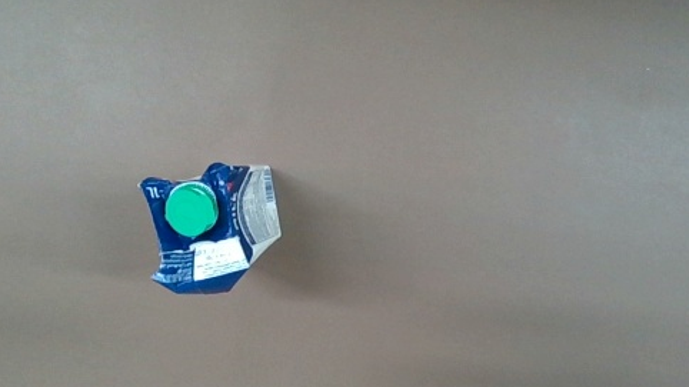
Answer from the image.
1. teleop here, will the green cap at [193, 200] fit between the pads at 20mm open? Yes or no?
no
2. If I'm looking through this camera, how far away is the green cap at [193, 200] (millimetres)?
Looking through the camera, the green cap at [193, 200] is about 345mm away.
